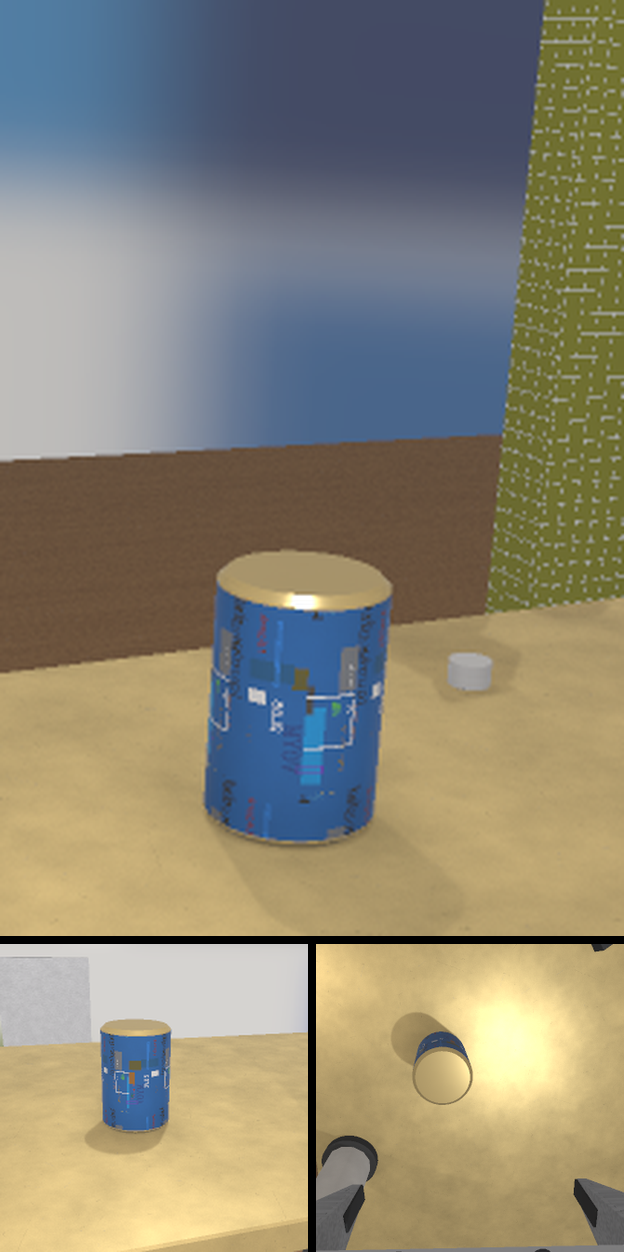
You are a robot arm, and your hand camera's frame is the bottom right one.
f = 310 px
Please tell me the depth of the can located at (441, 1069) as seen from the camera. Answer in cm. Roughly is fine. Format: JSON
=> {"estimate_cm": 36}
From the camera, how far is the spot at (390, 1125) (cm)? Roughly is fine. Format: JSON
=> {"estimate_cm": 50}
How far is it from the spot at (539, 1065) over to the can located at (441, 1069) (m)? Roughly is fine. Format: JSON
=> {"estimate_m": 0.19}
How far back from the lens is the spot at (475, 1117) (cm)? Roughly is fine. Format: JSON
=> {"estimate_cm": 52}
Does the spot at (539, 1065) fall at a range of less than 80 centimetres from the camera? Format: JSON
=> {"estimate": true}
